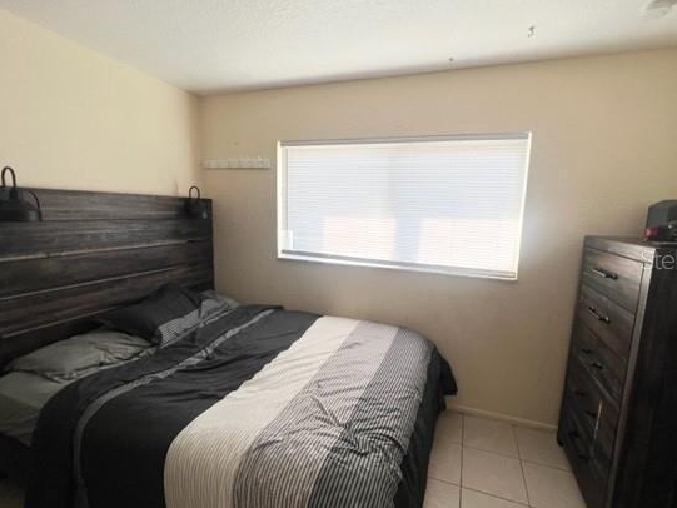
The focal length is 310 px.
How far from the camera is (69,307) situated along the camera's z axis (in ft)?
6.33

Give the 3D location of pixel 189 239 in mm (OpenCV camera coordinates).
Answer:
(-1219, -117, 2696)

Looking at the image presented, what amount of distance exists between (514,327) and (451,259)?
0.61 m

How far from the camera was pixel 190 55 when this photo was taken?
2037 millimetres

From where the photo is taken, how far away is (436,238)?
223 cm

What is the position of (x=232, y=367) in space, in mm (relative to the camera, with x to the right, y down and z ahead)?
(-563, 610, 1722)

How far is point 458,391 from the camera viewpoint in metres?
2.22

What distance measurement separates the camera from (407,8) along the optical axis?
1.45 m

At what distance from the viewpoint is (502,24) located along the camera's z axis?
1520 millimetres

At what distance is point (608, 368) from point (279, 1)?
223cm

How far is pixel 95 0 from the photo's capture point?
1549mm

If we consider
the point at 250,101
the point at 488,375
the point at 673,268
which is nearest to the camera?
the point at 673,268

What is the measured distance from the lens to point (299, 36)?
1751mm

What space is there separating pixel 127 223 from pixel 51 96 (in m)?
0.77

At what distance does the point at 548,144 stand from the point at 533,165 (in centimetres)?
14

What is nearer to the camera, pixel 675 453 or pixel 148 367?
pixel 675 453

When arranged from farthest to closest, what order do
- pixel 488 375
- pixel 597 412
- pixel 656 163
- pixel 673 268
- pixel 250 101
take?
pixel 250 101 → pixel 488 375 → pixel 656 163 → pixel 597 412 → pixel 673 268

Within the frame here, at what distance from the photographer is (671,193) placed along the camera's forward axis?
1662mm

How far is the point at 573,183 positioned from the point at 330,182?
1634 mm

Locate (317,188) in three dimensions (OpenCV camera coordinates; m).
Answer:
(-0.16, -0.53, 2.55)

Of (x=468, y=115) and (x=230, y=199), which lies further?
(x=230, y=199)

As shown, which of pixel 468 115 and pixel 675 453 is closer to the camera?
pixel 675 453

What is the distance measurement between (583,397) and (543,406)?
1.67ft
